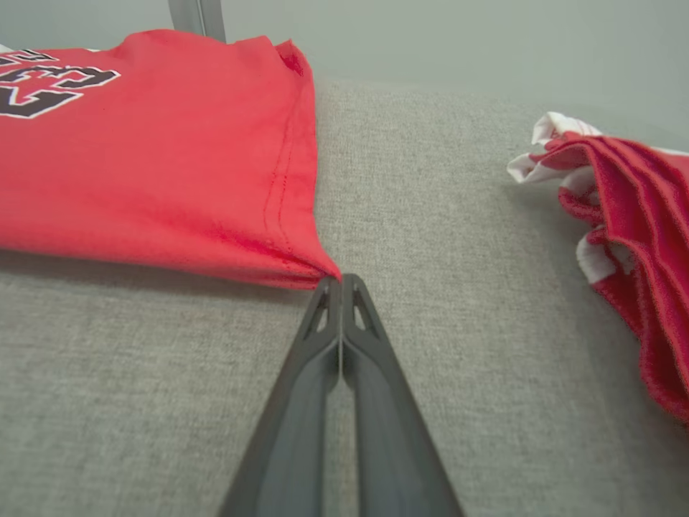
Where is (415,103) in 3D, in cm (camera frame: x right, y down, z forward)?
(4.7, -10.4, 23.7)

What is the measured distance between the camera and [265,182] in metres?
0.140

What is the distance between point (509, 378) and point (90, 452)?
0.396 ft

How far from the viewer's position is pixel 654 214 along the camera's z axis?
0.101 metres

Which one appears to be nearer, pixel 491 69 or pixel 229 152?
pixel 229 152

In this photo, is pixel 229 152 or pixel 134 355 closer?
pixel 134 355

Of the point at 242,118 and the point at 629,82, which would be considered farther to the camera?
the point at 629,82

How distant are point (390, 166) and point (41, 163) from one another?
14.9cm

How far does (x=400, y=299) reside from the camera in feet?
0.415

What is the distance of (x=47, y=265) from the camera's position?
0.383 ft

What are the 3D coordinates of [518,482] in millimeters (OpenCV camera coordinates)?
(47, 60, 95)

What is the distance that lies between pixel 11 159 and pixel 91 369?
0.091 meters

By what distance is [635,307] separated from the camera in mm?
131

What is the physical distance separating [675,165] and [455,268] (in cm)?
7.4

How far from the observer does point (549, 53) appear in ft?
1.746

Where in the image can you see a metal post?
[197,16]

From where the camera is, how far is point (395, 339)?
11.7 cm

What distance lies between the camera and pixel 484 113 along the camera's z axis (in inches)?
9.34
